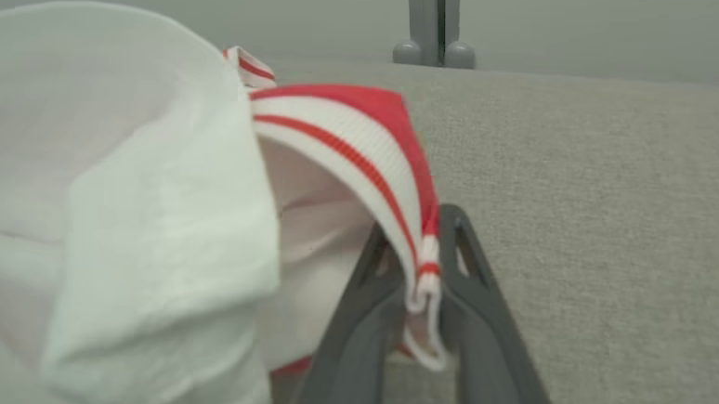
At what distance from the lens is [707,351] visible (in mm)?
137

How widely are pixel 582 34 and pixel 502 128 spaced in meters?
0.357

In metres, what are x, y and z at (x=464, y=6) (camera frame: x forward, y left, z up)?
(0.529, -0.126, 0.237)

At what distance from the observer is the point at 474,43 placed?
1.828 ft

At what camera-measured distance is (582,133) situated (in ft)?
0.758

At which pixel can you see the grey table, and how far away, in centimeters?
(718, 282), 15.4 centimeters

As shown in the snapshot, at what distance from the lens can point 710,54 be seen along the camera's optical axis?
1.529ft

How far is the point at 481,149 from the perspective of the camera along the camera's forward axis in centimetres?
22.7

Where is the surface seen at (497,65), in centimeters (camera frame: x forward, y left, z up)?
(56.7, -17.8, 17.8)

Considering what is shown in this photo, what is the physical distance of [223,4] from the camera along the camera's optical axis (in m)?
0.627

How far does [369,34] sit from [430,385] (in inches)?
20.80

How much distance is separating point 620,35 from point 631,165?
1.231 feet

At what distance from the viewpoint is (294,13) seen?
604 mm

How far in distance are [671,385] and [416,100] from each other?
0.641 feet

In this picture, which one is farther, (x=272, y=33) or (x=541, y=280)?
(x=272, y=33)

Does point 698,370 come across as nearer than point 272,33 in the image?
Yes

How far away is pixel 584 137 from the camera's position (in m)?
0.228

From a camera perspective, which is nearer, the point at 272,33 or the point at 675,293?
the point at 675,293

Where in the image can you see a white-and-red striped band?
(357, 142)
